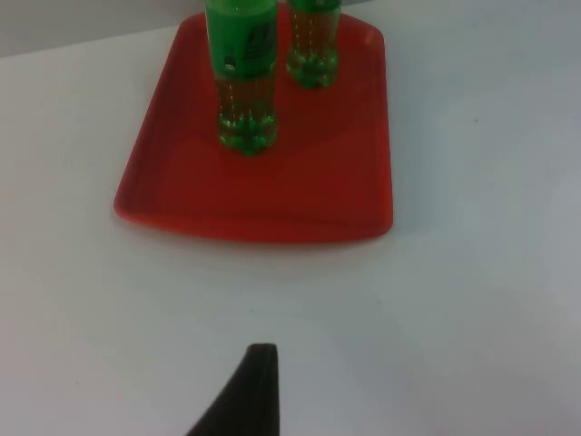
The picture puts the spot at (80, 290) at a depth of 0.461 metres.
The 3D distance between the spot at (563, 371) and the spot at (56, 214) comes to 0.446 metres.
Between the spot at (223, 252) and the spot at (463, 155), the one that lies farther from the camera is the spot at (463, 155).
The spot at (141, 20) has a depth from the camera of 0.702 metres.
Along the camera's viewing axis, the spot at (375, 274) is 0.480 metres out.
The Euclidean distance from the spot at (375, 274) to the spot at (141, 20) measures 0.455 metres.
